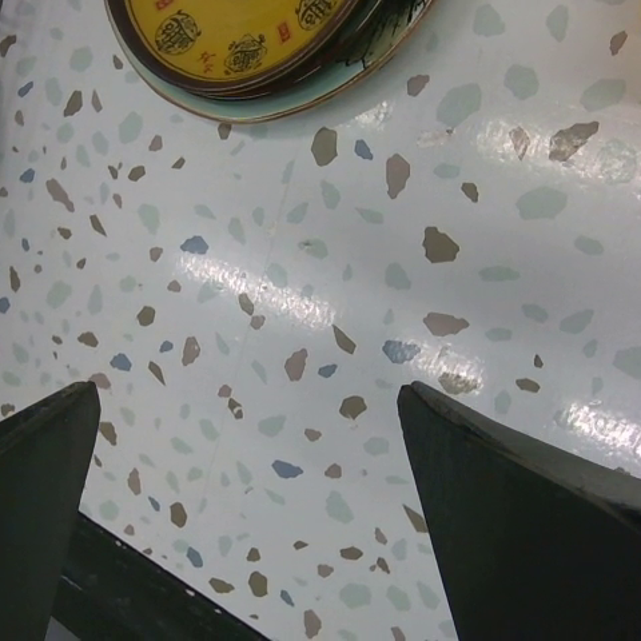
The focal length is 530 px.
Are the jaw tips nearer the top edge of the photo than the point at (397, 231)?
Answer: No.
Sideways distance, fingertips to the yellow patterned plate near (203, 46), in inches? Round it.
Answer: My estimate is 1 in left.
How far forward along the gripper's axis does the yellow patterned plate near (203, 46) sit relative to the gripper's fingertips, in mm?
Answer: The yellow patterned plate near (203, 46) is 192 mm ahead.
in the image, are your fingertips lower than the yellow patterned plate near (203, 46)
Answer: Yes.
